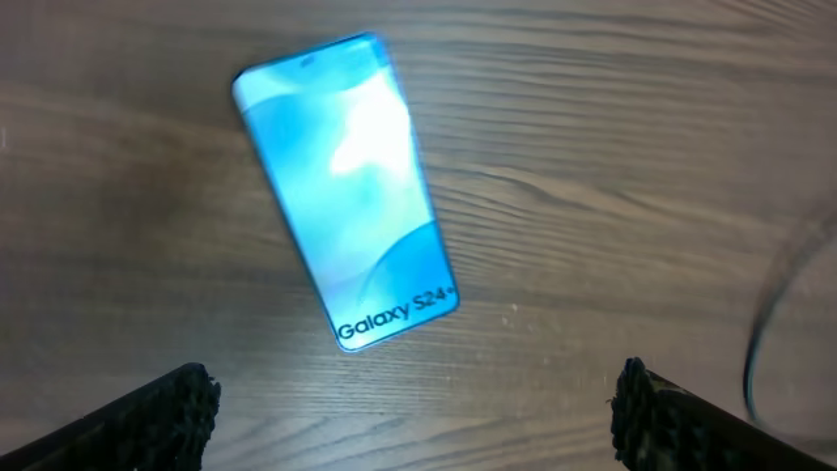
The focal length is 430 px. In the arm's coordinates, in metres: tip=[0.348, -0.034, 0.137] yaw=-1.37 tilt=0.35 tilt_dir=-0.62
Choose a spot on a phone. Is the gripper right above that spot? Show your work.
Phone: pixel (321, 104)
Spot straight below the gripper: (349, 243)
Error right in the image ≈ -0.013 m
Error up in the image ≈ 0.071 m
Image right, in the arm's axes = (cos(yaw), sin(yaw)) = (cos(-1.37), sin(-1.37)) = (0.199, -0.980)
Image up, in the arm's axes = (-sin(yaw), cos(yaw)) = (0.980, 0.199)
Move = error right × image right + error up × image up = -0.013 × (0.199, -0.980) + 0.071 × (0.980, 0.199) = (0.067, 0.027) m
Goal = tip + move = (0.348, -0.034) + (0.067, 0.027) = (0.415, -0.007) m
Length of the move = √(0.067² + 0.027²) = 0.072 m
Lined up (within 0.02 m)? 0.072 ≥ 0.02, so no
